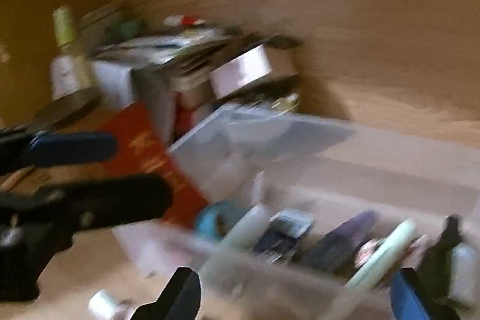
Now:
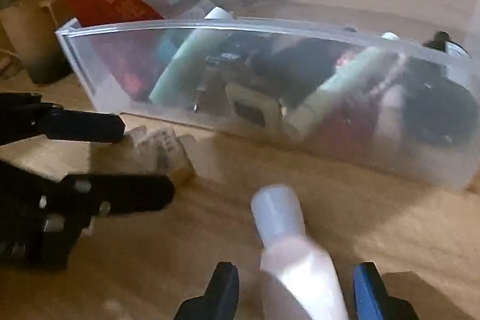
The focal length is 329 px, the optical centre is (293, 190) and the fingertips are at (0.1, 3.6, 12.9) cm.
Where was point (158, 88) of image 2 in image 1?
[200, 272]
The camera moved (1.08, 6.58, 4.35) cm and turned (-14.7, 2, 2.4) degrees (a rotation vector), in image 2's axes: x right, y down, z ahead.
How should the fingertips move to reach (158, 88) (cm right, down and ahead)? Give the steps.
Match in image 1: (200, 272)
Lens distortion: too large to triangulate
Estimated depth ≈ 17.5 cm
Right of the camera ≈ -7.9 cm
Down from the camera ≈ -6.0 cm
From the fingertips = (right, down, depth) - fingertips = (-7.9, -6.0, 17.5) - (0.1, 3.6, 12.9) = (-8.0, -9.6, 4.6) cm
Between the fingers? no
